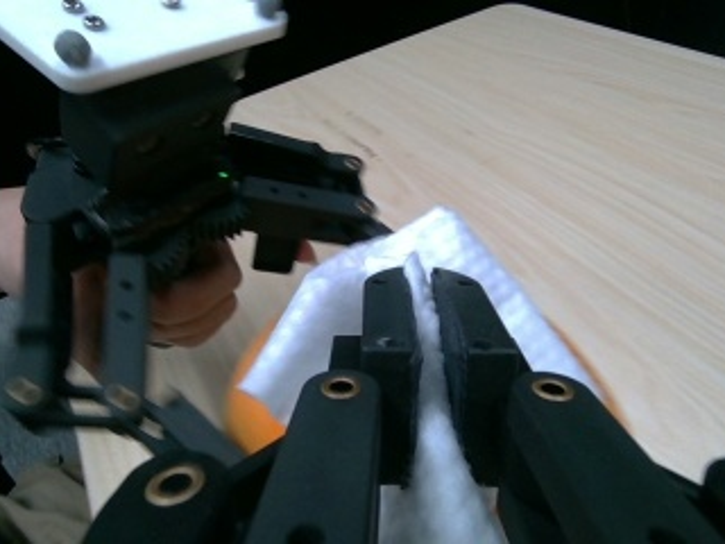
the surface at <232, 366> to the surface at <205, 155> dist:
14 cm
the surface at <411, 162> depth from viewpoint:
39 cm
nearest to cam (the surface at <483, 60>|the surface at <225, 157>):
the surface at <225, 157>
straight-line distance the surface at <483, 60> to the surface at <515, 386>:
51 cm
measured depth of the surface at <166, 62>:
13 cm
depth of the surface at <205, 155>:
17 cm
